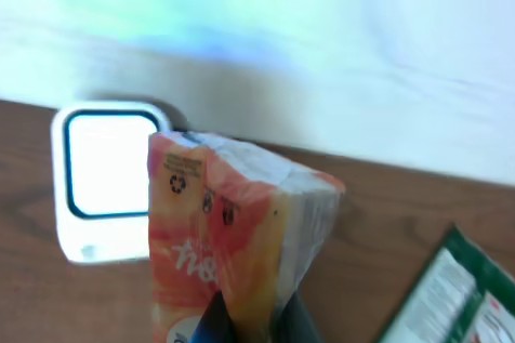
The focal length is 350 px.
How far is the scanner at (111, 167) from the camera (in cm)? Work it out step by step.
Physical span ≈ 13.6 cm
Endpoints: (111, 101), (111, 262)
Span in the image = 262 − 101 = 161 px
Depth = focal length × physical span ÷ span in the image = 350 × 13.6 ÷ 161 = 29.6 cm
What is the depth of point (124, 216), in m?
0.277
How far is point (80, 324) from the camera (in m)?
0.300
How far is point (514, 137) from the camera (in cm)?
38.6
